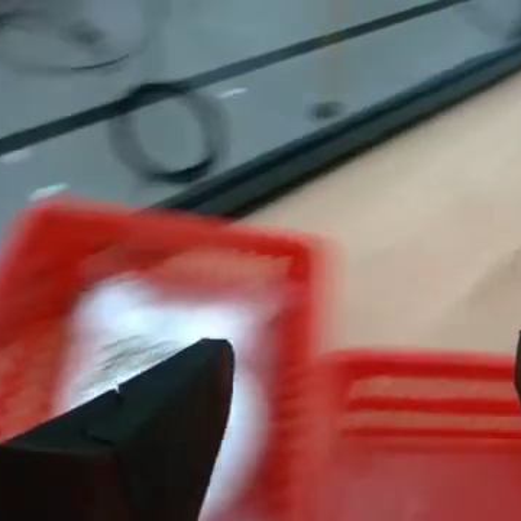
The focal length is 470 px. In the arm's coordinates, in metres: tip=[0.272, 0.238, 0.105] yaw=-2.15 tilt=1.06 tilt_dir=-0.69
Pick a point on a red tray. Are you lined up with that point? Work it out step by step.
Red tray: at (430, 458)
Going straight down, the gripper lands at: (324, 439)
Offset right in the image ~ 0.054 m
Offset up in the image ~ 0.010 m (measured in the arm's xy plane; from this camera angle, the point appears below the landing spot)
Image right, in the arm's axes = (cos(yaw), sin(yaw)) = (cos(-2.15), sin(-2.15)) = (-0.547, -0.837)
Image up, in the arm's axes = (-sin(yaw), cos(yaw)) = (0.837, -0.547)
Move = offset right * image right + offset up * image up = 0.054 * (-0.547, -0.837) + 0.010 * (0.837, -0.547) = (-0.021, -0.051) m
Goal = tip + move = (0.272, 0.238) + (-0.021, -0.051) = (0.251, 0.187) m
Length of the move = sqrt((-0.021)**2 + (-0.051)**2) = 0.055 m
Lined up (within 0.02 m)? 0.055 >= 0.02, so no
